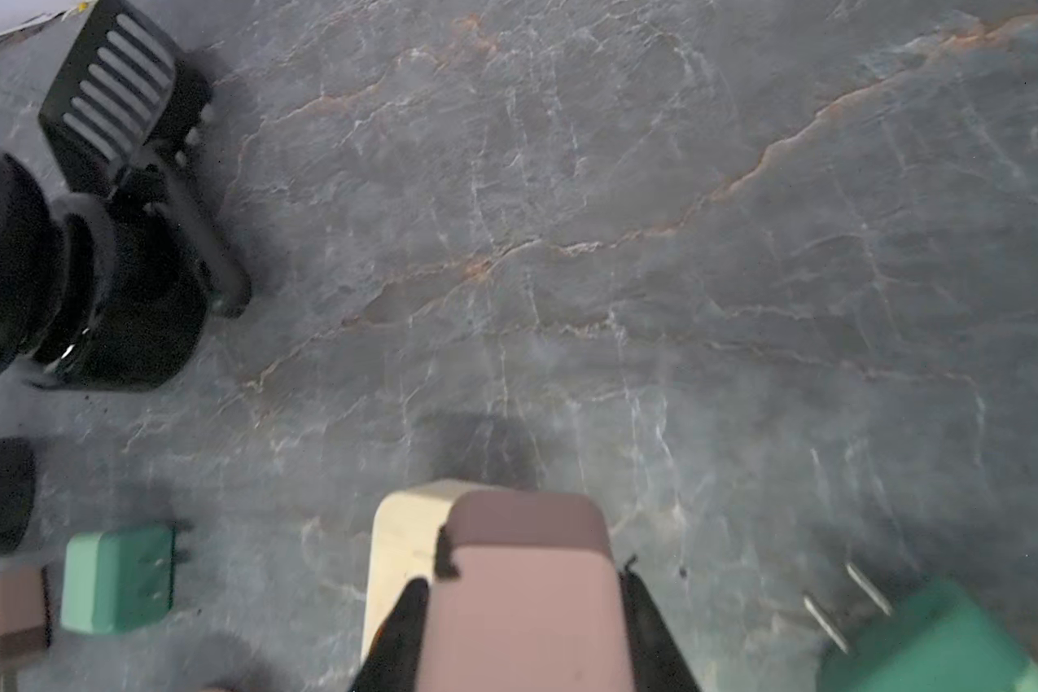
Question: Before I do anything, I need to know how wide the green plug at pixel <116, 595> is.
Answer: approx. 1.9 in

Question: What's the depth of the green plug at pixel <116, 595> in this frame?
Answer: approx. 9.6 in

